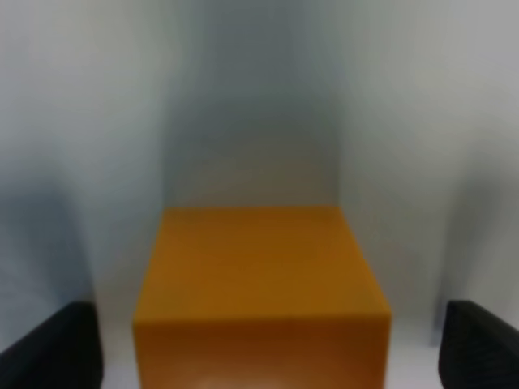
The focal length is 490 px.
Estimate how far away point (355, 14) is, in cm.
9.8
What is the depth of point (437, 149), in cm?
11.0
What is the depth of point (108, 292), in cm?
11.6
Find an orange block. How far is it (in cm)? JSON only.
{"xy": [262, 297], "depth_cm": 8.1}
